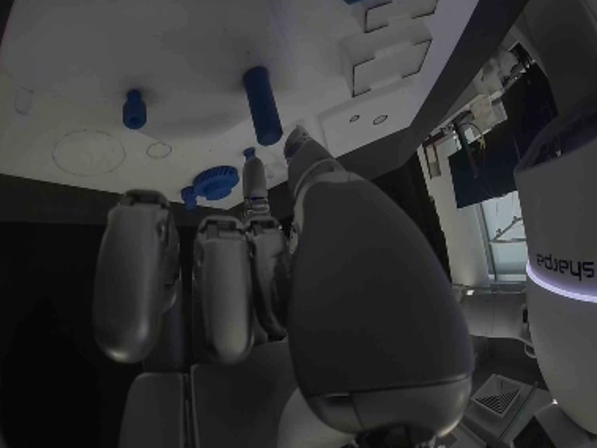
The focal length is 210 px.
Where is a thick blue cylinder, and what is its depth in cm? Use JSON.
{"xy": [263, 106], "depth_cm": 12.0}
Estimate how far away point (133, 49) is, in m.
0.07
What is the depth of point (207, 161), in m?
0.24
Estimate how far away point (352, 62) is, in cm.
14.1
